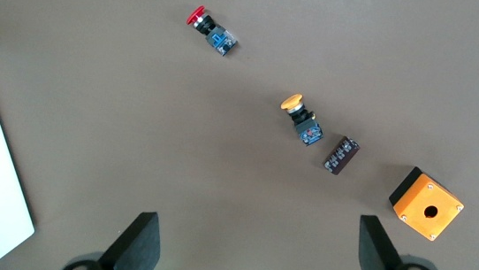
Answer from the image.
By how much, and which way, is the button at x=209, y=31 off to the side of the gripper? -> left by 10.1 centimetres
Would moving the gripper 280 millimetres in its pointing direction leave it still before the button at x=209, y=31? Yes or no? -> yes
